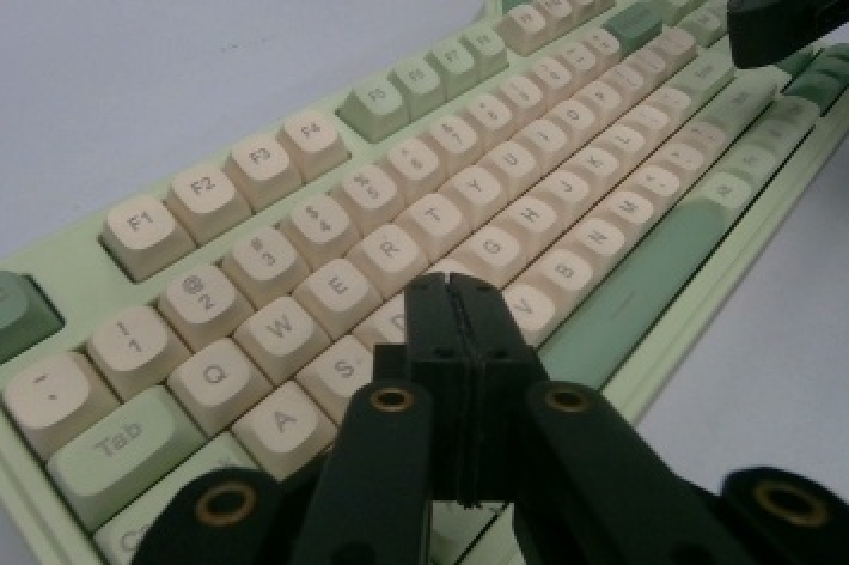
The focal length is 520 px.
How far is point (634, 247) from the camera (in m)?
0.168
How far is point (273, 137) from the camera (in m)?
0.161
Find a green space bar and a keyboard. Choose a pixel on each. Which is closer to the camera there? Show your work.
Green space bar: pixel (594, 341), depth ≈ 13.8 cm
Keyboard: pixel (563, 161), depth ≈ 18.2 cm
Comparison: 13.8 < 18.2
Answer: green space bar
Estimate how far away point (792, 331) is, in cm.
18.0
